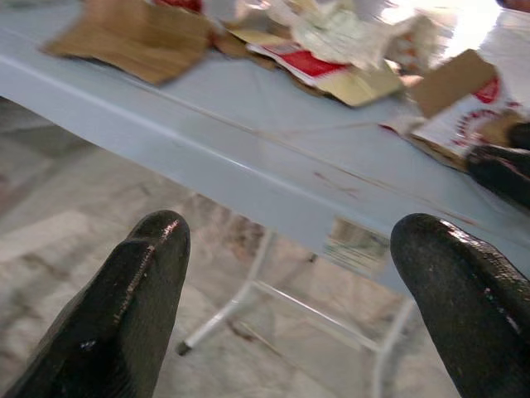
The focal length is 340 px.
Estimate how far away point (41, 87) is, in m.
0.25
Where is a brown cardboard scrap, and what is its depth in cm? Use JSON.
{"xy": [153, 41], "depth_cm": 27.4}
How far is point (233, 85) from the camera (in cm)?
26.5
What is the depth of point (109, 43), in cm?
27.2
